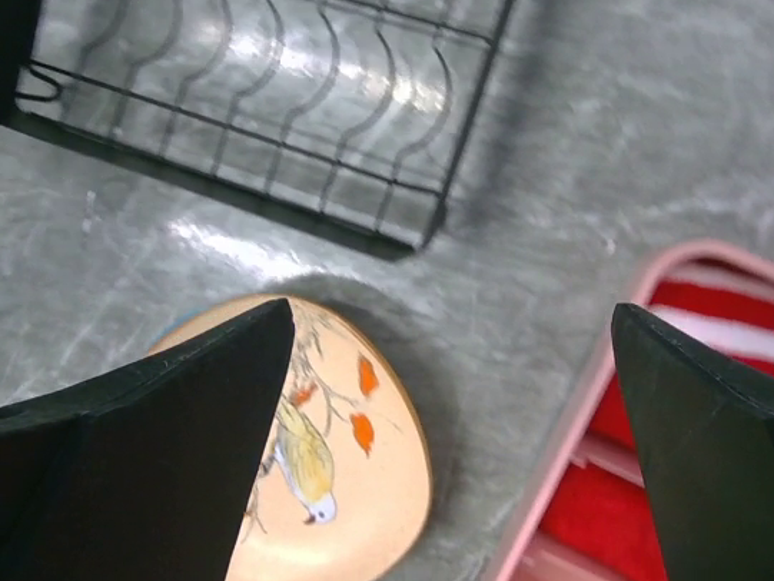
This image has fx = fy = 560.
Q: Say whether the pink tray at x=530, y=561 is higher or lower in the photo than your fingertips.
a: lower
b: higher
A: a
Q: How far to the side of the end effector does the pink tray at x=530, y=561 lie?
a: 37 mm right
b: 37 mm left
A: a
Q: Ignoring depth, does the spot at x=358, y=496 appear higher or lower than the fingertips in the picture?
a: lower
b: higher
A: a
